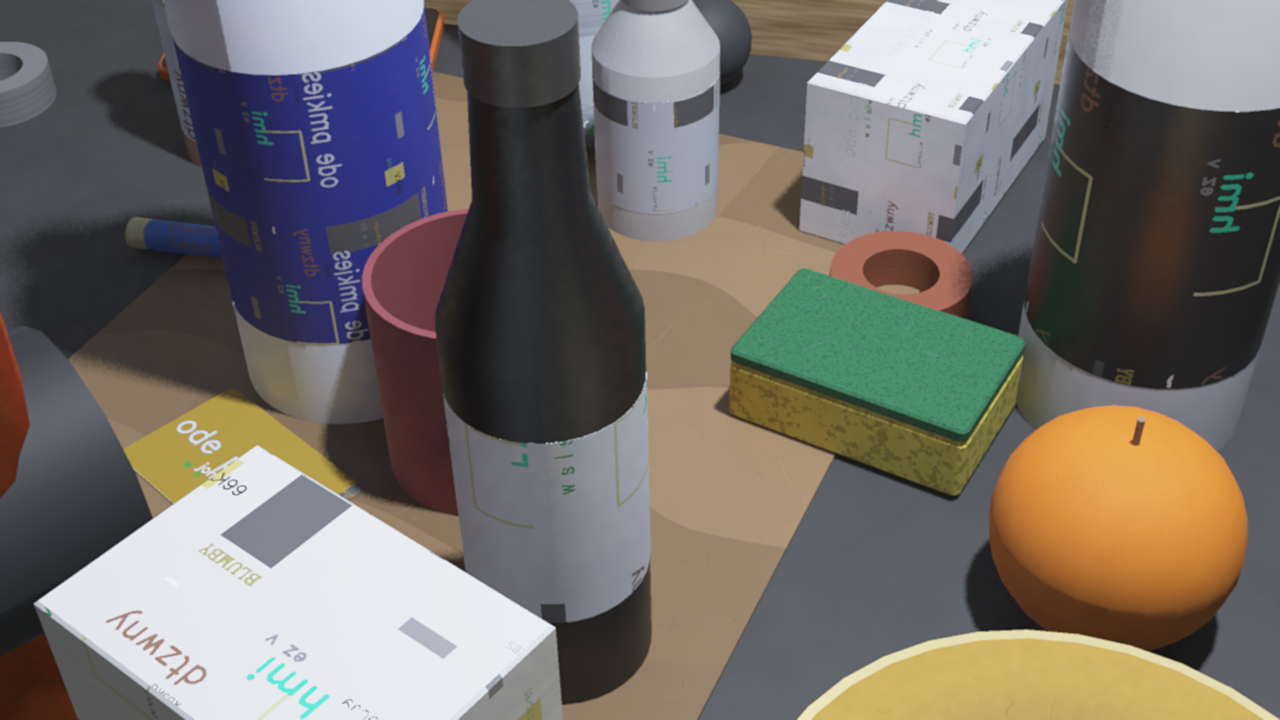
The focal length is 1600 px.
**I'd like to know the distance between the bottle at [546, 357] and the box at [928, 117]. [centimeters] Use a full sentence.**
In the real scene, the bottle at [546, 357] and the box at [928, 117] are separated by 28.3 centimeters, point to point.

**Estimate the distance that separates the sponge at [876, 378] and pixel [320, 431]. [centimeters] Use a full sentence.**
The Euclidean distance from the sponge at [876, 378] to pixel [320, 431] measures 21.6 centimeters.

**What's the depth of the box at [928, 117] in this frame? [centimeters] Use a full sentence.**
The camera depth at the box at [928, 117] is 65.6 centimeters.

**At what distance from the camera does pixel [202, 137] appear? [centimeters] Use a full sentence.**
The camera depth at pixel [202, 137] is 56.7 centimeters.

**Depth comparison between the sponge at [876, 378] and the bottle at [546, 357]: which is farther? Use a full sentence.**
Seen from the camera, of the sponge at [876, 378] and the bottle at [546, 357] the further one is the sponge.

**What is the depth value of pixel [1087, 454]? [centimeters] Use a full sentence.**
Pixel [1087, 454] lies at roughly 50.4 centimeters from the camera.

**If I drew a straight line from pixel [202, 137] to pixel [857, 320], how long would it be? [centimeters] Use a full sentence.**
distance from pixel [202, 137] to pixel [857, 320] is roughly 25.3 centimeters

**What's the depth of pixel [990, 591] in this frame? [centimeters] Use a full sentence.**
The distance from the camera to pixel [990, 591] is 55.8 centimeters.

